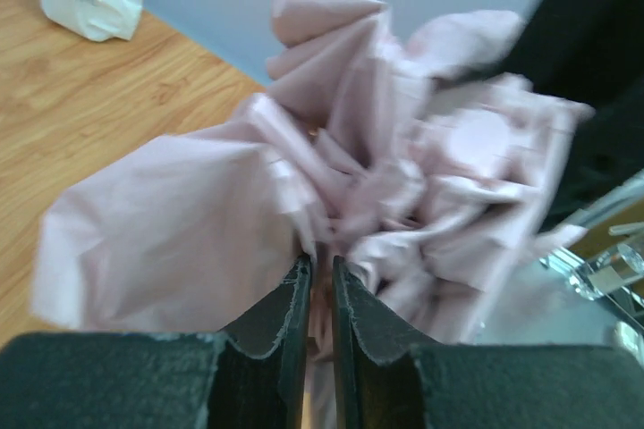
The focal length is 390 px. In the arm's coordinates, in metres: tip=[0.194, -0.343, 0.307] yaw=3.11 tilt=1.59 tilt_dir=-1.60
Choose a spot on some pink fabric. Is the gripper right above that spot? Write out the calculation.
Pink fabric: pixel (207, 206)
Where the gripper would land: (320, 263)
Gap right in the image ~ -0.046 m
Gap up in the image ~ 0.015 m
Image right, in the arm's axes = (cos(yaw), sin(yaw)) = (cos(3.11), sin(3.11)) = (-1.000, 0.032)
Image up, in the arm's axes = (-sin(yaw), cos(yaw)) = (-0.032, -1.000)
Move = gap right * image right + gap up * image up = -0.046 * (-1.000, 0.032) + 0.015 * (-0.032, -1.000) = (0.046, -0.016) m
Goal = tip + move = (0.194, -0.343) + (0.046, -0.016) = (0.240, -0.359) m
Length of the move = sqrt(0.046**2 + (-0.016)**2) = 0.049 m
Lined up (within 0.02 m)? 0.049 >= 0.02, so no
